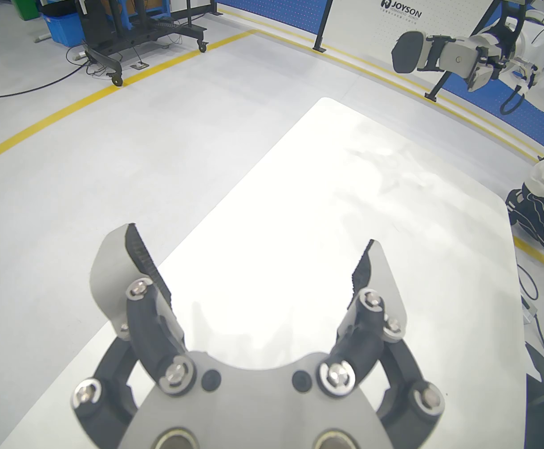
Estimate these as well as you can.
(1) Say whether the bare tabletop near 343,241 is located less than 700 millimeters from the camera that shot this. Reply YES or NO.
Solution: YES
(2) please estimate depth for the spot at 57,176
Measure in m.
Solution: Approximately 1.001 meters.
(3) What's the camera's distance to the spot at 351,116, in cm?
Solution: Looks like 61.0 centimeters.
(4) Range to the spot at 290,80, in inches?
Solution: 78.9 inches or so.
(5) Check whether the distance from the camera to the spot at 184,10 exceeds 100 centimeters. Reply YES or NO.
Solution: YES
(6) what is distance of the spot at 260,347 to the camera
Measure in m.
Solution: Roughly 0.250 meters.
